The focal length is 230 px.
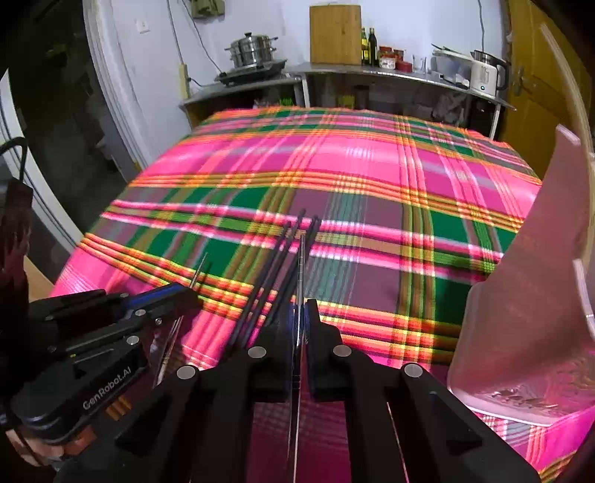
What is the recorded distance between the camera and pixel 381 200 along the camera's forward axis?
8.05 inches

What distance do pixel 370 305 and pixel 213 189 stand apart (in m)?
0.216

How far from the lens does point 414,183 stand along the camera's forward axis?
21.7 centimetres

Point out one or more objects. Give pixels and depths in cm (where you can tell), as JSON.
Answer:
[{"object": "clear acrylic utensil holder", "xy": [527, 297]}, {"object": "steel counter", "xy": [372, 73], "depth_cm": 75.3}]

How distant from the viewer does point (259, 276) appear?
0.567 ft

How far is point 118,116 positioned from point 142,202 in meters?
1.080

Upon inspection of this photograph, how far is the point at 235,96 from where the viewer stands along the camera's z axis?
43.28 inches

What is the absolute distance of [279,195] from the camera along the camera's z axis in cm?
22.6

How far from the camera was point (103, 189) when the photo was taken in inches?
76.44

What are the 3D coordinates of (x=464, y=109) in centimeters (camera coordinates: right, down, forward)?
(103.3, -85.3, 90.9)

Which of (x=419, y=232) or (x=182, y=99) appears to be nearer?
(x=419, y=232)

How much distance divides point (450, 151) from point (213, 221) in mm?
348

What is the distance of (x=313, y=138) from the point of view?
309 millimetres

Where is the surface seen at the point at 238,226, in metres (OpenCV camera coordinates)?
(-0.053, -0.022, 0.211)

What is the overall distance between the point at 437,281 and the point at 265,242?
0.470ft

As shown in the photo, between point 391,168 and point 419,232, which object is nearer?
point 419,232

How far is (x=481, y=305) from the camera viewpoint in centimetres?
11.2
